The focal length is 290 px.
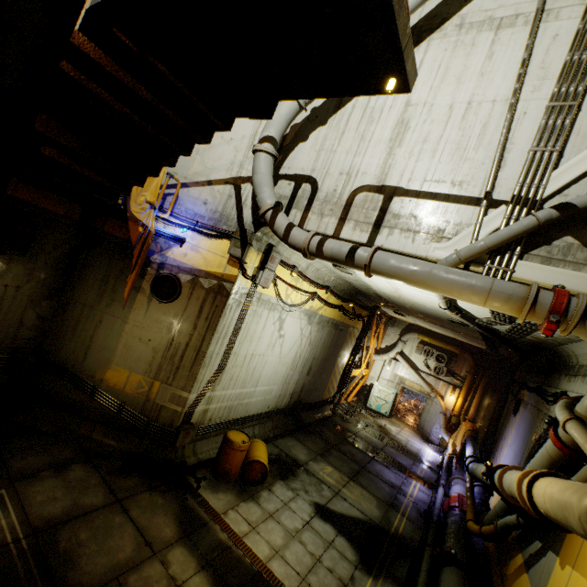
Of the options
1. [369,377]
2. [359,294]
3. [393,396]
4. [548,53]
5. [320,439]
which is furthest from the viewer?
[369,377]

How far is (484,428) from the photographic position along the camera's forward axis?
62.4 ft

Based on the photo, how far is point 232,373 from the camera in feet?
30.6

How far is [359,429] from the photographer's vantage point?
16.8m

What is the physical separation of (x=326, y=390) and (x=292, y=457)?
5836 mm

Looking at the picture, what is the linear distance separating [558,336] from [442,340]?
46.3 feet

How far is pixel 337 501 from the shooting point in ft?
31.2

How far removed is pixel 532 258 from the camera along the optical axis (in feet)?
16.0

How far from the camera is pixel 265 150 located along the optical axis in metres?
6.91

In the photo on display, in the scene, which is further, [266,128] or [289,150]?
[289,150]

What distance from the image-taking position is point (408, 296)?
414 inches

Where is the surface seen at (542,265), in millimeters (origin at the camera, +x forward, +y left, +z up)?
(4699, -3987, 448)

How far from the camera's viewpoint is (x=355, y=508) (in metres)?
9.50

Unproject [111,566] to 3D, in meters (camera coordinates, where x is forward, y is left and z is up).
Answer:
(5.17, 3.21, -4.81)

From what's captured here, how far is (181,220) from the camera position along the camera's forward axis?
802 cm

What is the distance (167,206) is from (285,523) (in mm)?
9057

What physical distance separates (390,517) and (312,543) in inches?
148

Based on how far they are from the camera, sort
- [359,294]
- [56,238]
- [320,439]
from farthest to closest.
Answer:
[359,294] > [320,439] > [56,238]

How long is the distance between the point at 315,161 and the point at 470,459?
11982mm

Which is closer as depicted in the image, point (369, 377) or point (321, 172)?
point (321, 172)

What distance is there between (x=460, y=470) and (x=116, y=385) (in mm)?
15707

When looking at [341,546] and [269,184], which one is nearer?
[269,184]

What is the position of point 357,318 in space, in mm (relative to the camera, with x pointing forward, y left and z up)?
(16969, -3685, -1458)
